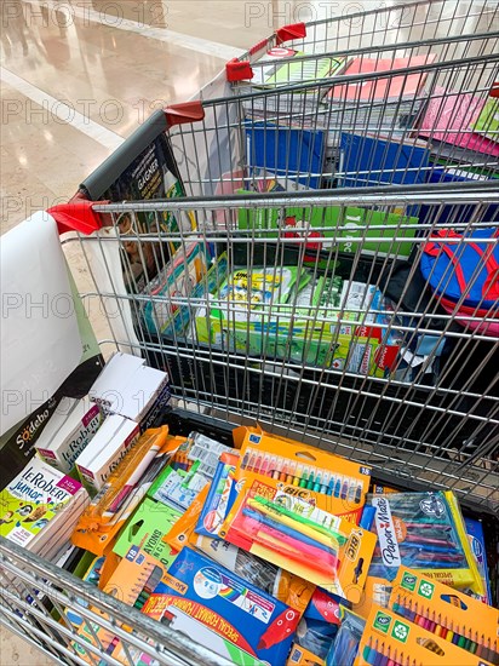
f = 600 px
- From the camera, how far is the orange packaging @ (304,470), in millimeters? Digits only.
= 793
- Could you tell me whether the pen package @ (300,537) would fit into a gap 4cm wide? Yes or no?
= No
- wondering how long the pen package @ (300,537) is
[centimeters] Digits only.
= 17.3
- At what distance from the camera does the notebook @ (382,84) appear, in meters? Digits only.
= 1.158
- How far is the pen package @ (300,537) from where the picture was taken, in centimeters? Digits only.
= 69.2
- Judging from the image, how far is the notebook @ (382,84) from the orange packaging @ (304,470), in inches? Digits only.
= 30.7
